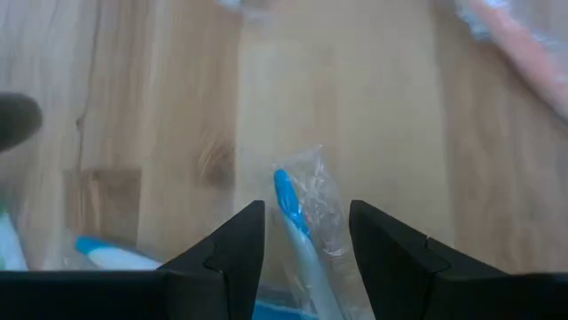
From the camera, how far is the point at (130, 165)?
5.1 inches
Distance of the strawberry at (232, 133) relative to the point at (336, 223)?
I can't spot any strawberry.
How much distance separates the camera from the blue-and-white wrapped plastic toothbrush at (295, 221)?
4.6 inches
How far is it from the point at (357, 101) over to the point at (531, 137)?
2.7 inches
